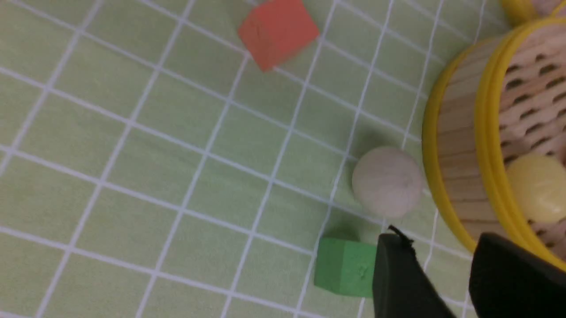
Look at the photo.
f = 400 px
Pixel (538,25) vs the beige bun at (387,181), which is nearer the lens?
=> The beige bun at (387,181)
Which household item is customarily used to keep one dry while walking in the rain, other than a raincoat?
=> An umbrella
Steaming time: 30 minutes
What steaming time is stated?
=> The stated steaming time is 30 minutes.
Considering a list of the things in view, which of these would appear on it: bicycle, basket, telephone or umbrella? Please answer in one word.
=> Basket
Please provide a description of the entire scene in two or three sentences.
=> A green surface marked with a grid of pale lines holds a red block, a green block and a round, whitish object. At the right edge is a woven-looking basket with yellow rims, containing a round, pale beige object. The dark fingers of a gripper extend into view from the bottom edge.
Is pixel (147,219) in front of pixel (436,227), as seen from the camera? Write 1 for yes and 0 for no.
=> 1
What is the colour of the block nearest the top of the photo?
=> Red or reddish orange
